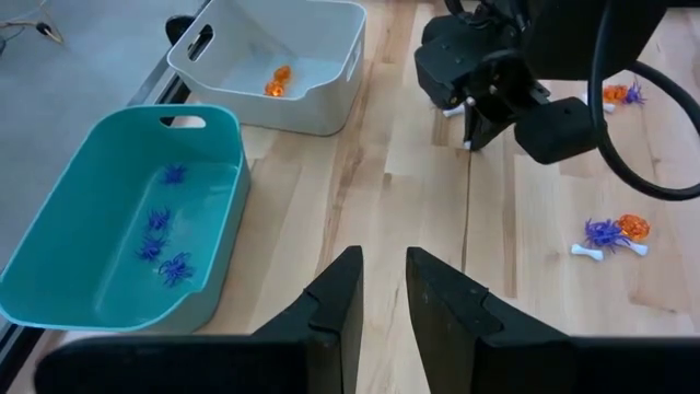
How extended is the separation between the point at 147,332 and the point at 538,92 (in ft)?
1.118

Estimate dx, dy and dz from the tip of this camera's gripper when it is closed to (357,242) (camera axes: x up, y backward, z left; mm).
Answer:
(-20, -224, 6)

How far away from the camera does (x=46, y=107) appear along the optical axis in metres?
1.794

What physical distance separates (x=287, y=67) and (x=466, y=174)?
26.3 centimetres

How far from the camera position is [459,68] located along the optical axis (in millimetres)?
258

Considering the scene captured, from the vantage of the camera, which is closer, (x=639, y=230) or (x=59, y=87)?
(x=639, y=230)

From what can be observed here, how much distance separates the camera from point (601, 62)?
18.7cm

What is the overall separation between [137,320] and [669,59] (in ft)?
2.103

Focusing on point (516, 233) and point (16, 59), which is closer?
point (516, 233)

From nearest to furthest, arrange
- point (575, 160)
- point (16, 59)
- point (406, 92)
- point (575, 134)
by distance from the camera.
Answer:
point (575, 134)
point (575, 160)
point (406, 92)
point (16, 59)

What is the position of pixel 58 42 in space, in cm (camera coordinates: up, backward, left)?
(93.7, -208.0, 174.7)

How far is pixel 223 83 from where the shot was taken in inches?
17.91

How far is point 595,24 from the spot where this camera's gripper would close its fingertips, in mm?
172

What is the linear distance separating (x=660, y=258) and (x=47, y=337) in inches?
21.26

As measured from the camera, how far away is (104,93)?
1.807 meters

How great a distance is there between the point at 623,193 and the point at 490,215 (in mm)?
131

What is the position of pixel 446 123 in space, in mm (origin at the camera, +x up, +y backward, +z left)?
(87, -399, -106)

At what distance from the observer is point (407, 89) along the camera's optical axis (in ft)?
1.419

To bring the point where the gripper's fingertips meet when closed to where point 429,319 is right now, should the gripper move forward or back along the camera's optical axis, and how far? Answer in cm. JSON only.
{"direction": "back", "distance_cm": 2.9}

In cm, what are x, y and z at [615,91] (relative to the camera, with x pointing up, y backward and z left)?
(12.1, -39.0, -29.2)

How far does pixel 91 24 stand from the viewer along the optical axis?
7.037 ft

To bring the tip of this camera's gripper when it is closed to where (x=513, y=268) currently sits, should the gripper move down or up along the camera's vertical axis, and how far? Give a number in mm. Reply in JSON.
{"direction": "down", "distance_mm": 41}

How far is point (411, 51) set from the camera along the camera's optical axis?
0.466 metres

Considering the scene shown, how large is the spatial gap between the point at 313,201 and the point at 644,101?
38.4cm

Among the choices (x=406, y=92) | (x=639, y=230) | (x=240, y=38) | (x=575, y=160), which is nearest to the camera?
(x=639, y=230)

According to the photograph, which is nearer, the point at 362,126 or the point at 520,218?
the point at 520,218

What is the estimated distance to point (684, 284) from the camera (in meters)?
0.290
